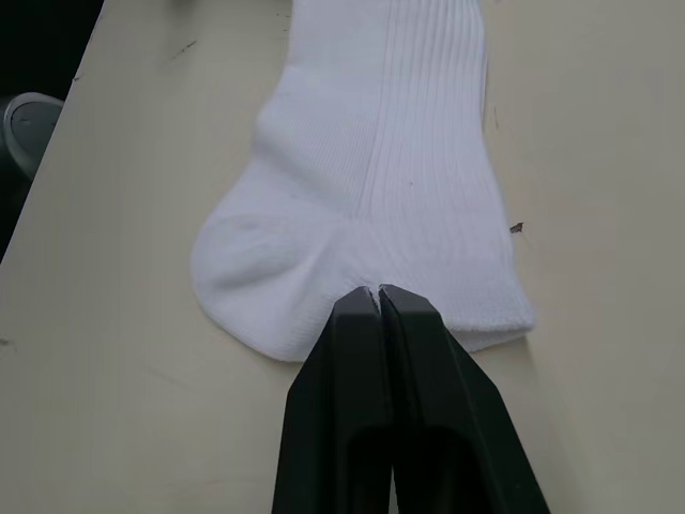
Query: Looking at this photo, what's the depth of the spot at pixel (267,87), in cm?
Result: About 15.7 cm.
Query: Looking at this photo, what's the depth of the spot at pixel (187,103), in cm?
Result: About 15.6 cm.
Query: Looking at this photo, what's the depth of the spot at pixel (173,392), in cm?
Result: About 10.7 cm.
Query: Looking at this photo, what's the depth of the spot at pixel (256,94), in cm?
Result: About 15.6 cm.
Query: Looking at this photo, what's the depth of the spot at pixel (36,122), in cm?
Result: About 28.5 cm.
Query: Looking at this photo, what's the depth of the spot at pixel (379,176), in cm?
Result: About 12.8 cm.
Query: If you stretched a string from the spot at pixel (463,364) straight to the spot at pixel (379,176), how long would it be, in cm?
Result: Close to 7.4 cm.
